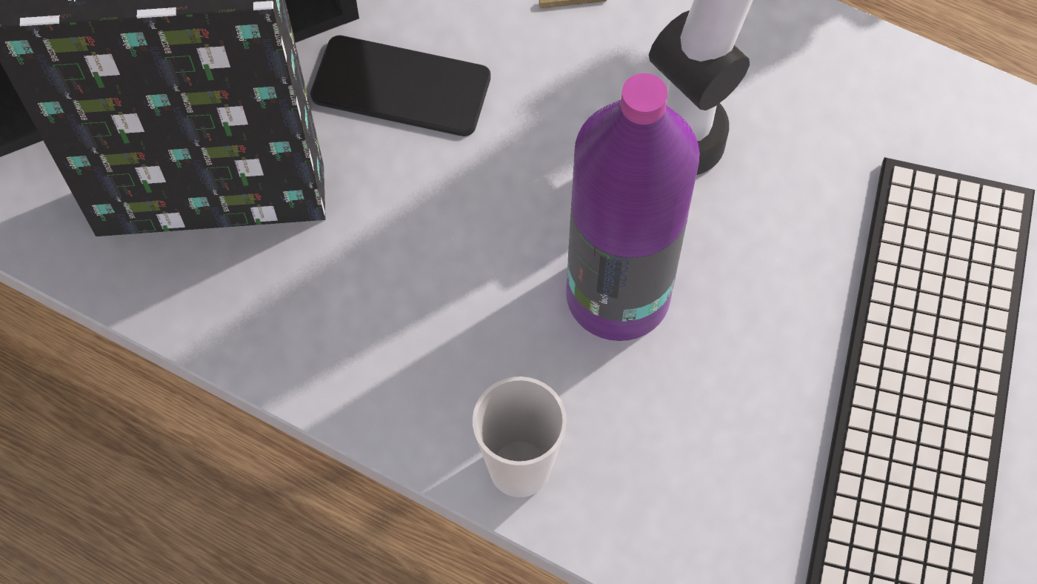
Question: How far back from the lens is the keyboard @ 924,382, in feet? Leave out the unit.
Answer: 4

Question: Which of these two is further from the camera: pixel 7,86, the bottle @ 629,211?
Answer: pixel 7,86

Question: Depth estimate for the phone @ 401,85, please. Use feet. Leave out the unit.
Answer: 5

Question: From where this photo was taken, how far away is pixel 356,385, in feet? Leave out the unit.
Answer: 4

Question: the cup @ 519,433 further than 2.2ft from cam
Answer: Yes

Question: how far away is pixel 88,209 from the camera in this shot
Use feet. Leave out the unit.
Answer: 4

